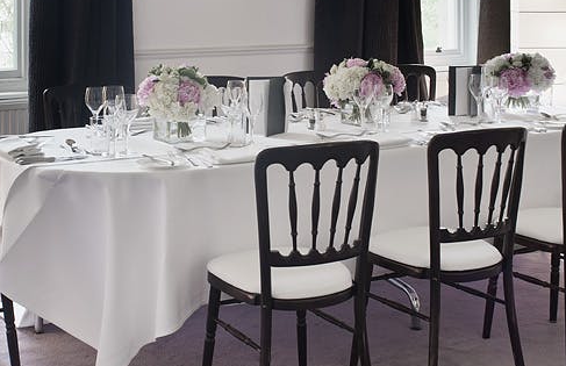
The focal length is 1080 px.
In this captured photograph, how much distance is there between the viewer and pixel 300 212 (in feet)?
13.3

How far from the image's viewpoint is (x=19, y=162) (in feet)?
12.4

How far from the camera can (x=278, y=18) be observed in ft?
23.4

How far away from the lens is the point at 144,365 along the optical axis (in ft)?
13.3

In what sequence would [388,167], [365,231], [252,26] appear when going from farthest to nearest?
[252,26] → [388,167] → [365,231]

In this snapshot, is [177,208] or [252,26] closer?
[177,208]

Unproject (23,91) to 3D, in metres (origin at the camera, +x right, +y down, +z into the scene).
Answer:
(-1.55, -0.55, 6.37)

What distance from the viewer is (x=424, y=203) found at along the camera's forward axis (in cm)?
433

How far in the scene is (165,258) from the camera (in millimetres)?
3648

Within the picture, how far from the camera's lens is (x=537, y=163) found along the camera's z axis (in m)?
4.63

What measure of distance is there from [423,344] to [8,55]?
3331mm

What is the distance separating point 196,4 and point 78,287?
3384 mm

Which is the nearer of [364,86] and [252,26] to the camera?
[364,86]

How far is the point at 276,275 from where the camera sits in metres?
3.47

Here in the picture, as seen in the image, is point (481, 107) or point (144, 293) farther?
point (481, 107)

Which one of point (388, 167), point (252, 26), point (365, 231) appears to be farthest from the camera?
point (252, 26)

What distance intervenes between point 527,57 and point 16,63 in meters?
3.11

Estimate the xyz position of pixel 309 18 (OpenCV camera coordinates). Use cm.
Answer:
(18, -112, 727)

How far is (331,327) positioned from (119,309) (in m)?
1.18

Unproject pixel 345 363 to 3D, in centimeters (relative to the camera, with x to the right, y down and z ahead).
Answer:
(23, 68, 409)

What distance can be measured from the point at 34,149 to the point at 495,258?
174 centimetres

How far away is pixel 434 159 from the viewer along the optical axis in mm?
3503

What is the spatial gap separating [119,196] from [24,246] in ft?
1.40
